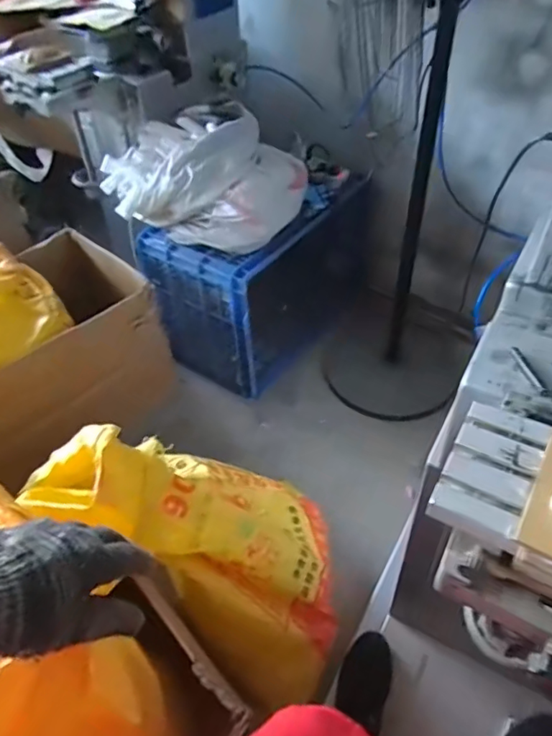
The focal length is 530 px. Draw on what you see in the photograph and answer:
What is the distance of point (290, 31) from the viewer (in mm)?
1759

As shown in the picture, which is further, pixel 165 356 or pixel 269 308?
pixel 269 308

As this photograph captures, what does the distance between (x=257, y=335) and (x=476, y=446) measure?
3.553 feet

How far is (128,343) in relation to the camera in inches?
55.17

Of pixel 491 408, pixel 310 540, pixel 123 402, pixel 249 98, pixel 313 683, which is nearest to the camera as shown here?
pixel 491 408

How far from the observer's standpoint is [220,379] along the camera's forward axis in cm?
166.5

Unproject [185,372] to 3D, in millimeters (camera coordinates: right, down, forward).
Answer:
(-298, 15, 1742)

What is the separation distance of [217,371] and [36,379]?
569 mm

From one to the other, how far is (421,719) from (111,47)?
69.92 inches

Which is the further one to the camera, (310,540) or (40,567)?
(310,540)

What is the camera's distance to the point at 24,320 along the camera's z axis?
135.4 cm

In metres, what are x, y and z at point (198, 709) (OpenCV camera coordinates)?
(-0.130, 0.572, 0.891)

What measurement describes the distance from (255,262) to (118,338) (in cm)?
40.7

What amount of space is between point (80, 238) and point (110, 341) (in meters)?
0.460

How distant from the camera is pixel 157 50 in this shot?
1536mm

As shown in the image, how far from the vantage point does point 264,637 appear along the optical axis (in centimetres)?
102.6

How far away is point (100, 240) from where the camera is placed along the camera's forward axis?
101.01 inches

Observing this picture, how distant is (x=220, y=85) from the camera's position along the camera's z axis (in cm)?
159.2

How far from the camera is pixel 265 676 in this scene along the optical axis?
3.327 ft

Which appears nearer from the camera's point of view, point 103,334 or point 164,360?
point 103,334

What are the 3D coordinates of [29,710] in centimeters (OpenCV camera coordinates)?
(-16.5, 22.9, 35.6)

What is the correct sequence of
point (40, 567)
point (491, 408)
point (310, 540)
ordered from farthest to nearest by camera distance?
point (310, 540)
point (491, 408)
point (40, 567)

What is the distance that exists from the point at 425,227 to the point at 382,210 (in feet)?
1.245
